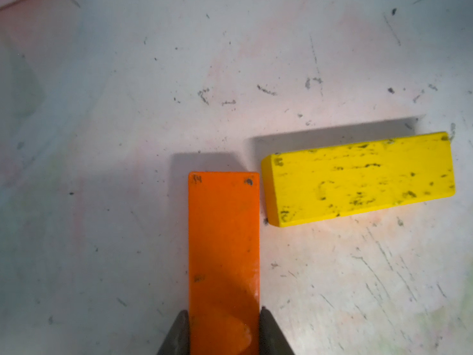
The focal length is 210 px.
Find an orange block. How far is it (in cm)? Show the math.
Location: (214, 269)
Edge pixels: (189, 271), (259, 271)
Apparent span = 259 − 189 = 70 px
Physical span ≈ 2.6 cm
Distance = focal length × physical span ÷ apparent span = 210 × 2.6 ÷ 70 = 7.8 cm
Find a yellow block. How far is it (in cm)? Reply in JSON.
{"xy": [347, 180], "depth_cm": 9.2}
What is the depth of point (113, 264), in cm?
9.1
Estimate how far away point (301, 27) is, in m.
0.103
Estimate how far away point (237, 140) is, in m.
0.098
